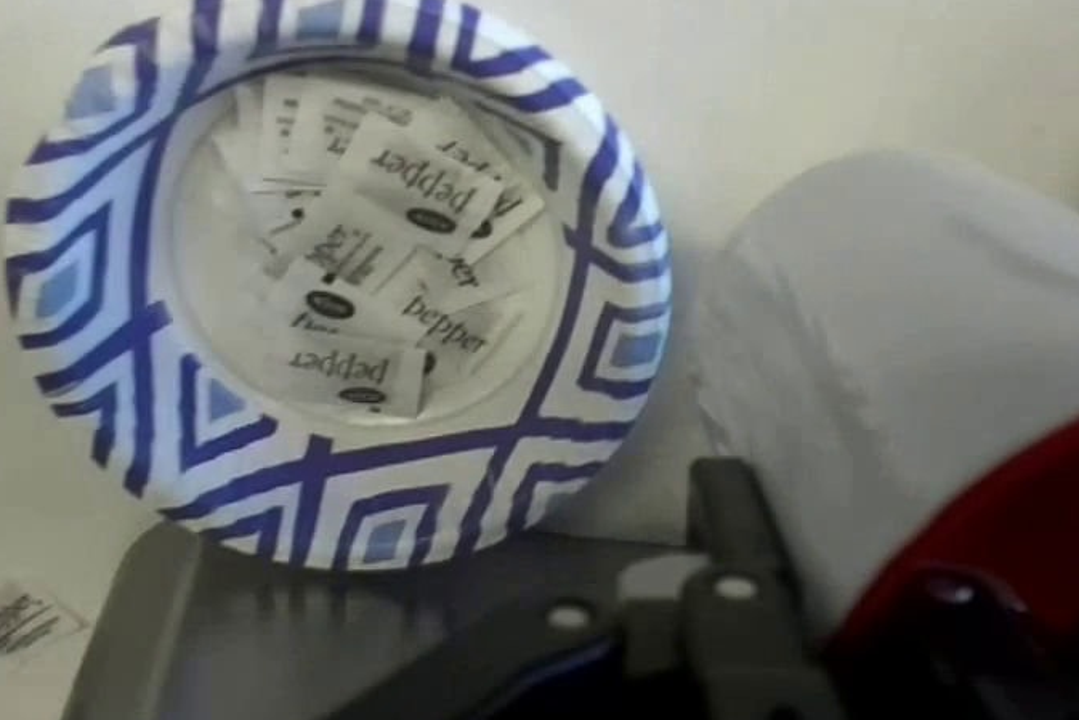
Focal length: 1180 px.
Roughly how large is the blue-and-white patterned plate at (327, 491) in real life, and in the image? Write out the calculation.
True span ≈ 14.7 cm
Opposite edges: (69, 97), (615, 449)
Apparent span = √((615 - 69)² + (449 - 97)²) = 650 px
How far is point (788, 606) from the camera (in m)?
0.124
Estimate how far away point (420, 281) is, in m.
0.302
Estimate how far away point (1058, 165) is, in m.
0.301
